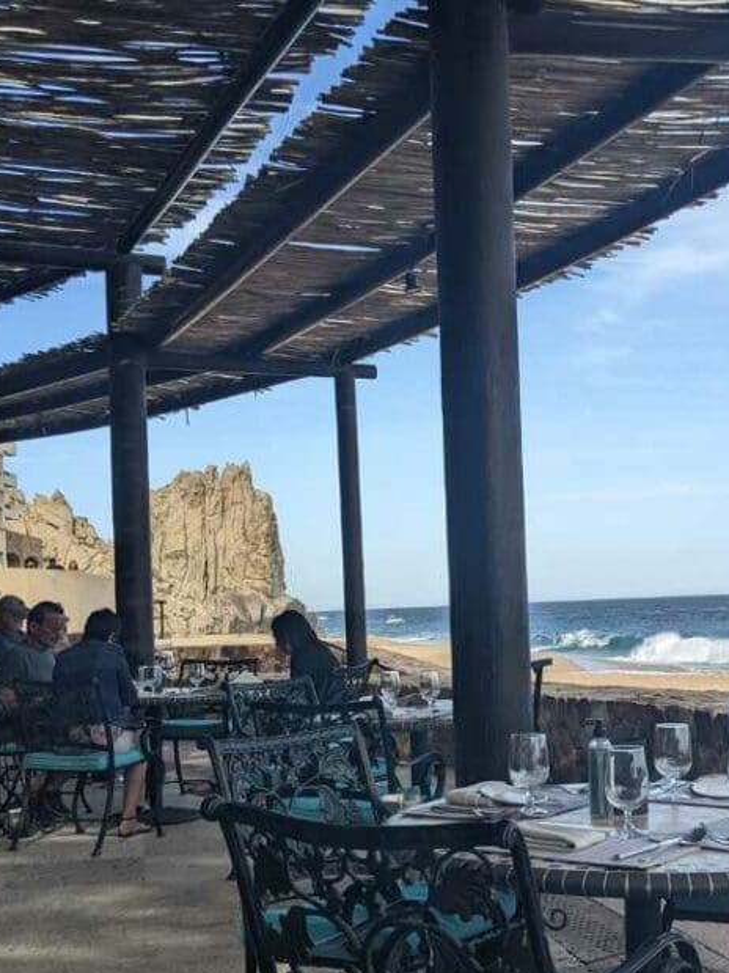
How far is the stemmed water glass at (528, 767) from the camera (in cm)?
260.7
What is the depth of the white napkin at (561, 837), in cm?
223.8
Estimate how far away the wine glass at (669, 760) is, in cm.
262.7
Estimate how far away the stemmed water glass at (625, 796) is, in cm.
234.6
